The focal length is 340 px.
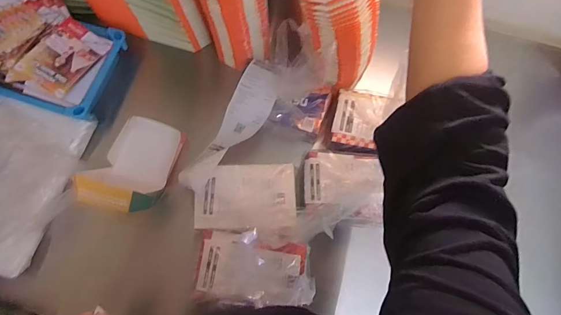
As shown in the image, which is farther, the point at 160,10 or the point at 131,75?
the point at 131,75

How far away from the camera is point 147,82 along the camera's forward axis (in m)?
1.00

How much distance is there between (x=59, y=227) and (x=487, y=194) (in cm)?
69.0

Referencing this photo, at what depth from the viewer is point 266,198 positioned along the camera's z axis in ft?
1.92

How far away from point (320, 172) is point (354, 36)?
23.3 centimetres

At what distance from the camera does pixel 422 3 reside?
345 mm

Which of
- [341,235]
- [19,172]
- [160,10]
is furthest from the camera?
[341,235]

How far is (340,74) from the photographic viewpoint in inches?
24.31

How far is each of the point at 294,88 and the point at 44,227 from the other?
50.9cm

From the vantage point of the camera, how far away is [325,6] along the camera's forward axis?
1.554 ft

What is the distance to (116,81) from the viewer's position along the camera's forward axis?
0.69 meters

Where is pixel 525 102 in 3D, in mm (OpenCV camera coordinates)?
(617, -139, 890)

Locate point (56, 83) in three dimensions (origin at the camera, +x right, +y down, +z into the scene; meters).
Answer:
(-0.418, -0.137, 0.604)

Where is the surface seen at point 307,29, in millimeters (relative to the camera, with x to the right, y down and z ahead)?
(40, -196, 514)

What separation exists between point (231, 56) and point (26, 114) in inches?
16.08

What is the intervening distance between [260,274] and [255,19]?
424mm

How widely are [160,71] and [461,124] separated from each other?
904 millimetres

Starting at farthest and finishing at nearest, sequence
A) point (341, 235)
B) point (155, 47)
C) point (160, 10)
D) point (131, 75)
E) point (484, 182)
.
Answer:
1. point (155, 47)
2. point (341, 235)
3. point (131, 75)
4. point (160, 10)
5. point (484, 182)

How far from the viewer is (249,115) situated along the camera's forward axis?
0.63 m

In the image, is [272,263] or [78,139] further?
[78,139]

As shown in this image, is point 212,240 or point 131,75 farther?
point 131,75

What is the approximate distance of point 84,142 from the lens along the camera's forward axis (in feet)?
2.10

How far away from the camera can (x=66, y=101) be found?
2.009 feet
